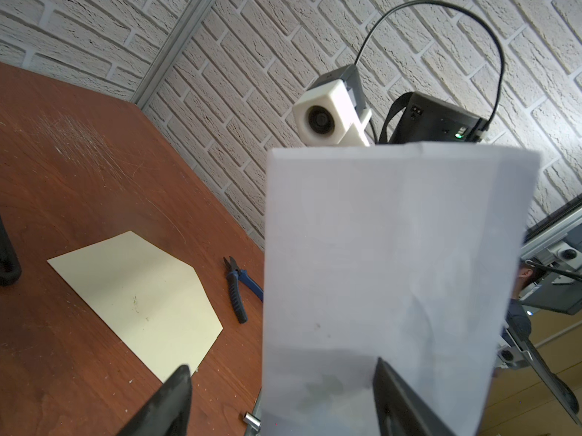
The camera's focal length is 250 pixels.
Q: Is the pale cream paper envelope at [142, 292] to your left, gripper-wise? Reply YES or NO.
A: YES.
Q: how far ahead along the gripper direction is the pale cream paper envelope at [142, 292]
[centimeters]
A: 23.1
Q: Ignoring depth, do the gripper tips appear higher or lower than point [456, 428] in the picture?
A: Higher.
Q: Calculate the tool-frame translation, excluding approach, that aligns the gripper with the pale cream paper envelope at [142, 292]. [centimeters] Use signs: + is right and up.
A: (-20.3, -15.1)
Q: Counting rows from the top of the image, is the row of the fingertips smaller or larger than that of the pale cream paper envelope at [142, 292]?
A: Larger.
